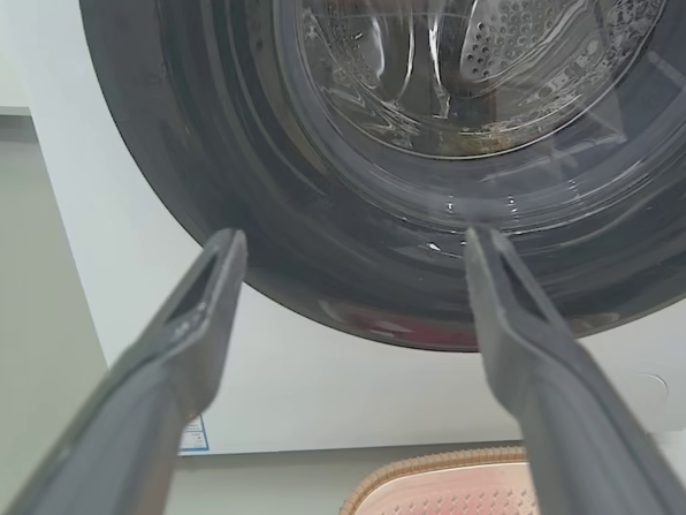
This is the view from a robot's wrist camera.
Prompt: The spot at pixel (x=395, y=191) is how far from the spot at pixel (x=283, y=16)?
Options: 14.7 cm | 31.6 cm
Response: 14.7 cm

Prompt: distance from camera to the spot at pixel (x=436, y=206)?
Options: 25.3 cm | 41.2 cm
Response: 41.2 cm

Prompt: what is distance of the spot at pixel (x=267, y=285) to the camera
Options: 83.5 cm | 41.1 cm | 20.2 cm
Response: 41.1 cm

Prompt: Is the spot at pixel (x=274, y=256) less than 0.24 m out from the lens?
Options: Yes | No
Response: No

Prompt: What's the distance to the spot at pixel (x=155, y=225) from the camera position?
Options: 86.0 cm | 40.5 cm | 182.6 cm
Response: 40.5 cm

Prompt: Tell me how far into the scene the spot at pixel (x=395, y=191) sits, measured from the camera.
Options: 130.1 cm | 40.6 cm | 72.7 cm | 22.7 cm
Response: 40.6 cm

